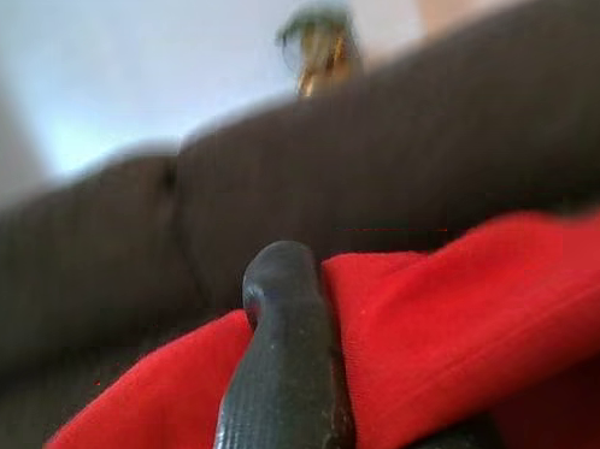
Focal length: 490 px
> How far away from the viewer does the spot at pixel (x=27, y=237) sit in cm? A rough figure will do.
57 centimetres
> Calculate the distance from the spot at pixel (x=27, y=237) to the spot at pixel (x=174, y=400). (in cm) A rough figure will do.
57 centimetres
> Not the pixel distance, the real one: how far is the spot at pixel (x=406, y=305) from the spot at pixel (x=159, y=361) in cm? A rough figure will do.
5 centimetres
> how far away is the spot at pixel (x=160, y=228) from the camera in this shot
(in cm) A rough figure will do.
56 centimetres
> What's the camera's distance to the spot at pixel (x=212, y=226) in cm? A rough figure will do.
54 centimetres
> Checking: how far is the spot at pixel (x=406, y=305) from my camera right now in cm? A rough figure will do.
7 centimetres
